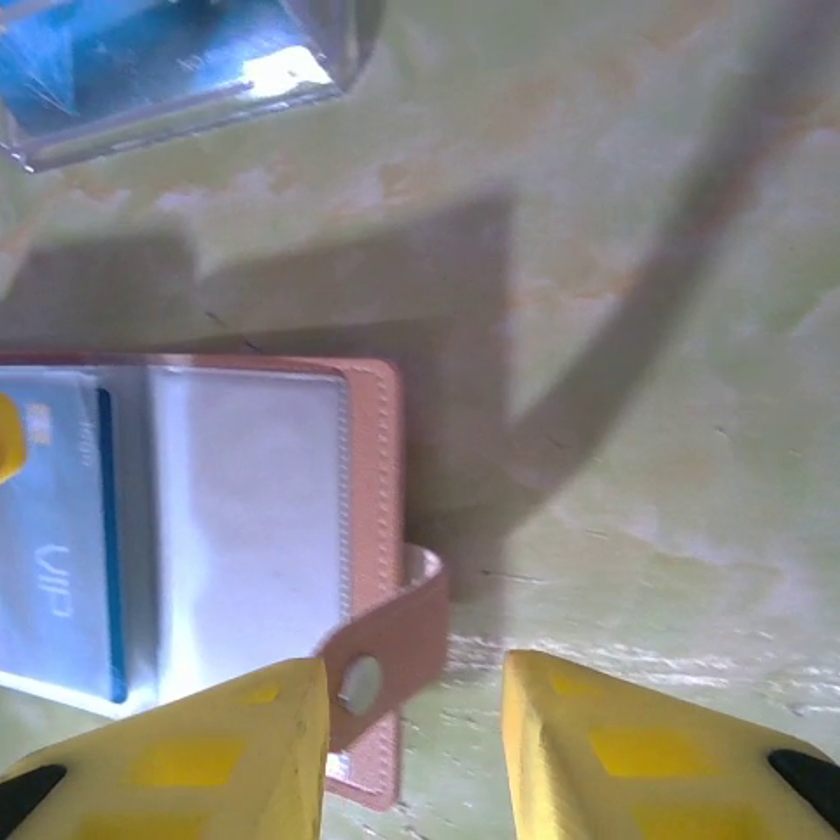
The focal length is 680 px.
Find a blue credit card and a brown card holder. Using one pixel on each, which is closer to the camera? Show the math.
Blue credit card: pixel (44, 560), depth ~ 18.8 cm
Brown card holder: pixel (387, 651), depth ~ 12.2 cm
Compare the depths: 12.2 < 18.8
Closer to the camera: brown card holder
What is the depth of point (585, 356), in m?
0.14
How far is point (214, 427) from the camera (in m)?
0.16
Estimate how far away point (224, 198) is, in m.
0.17
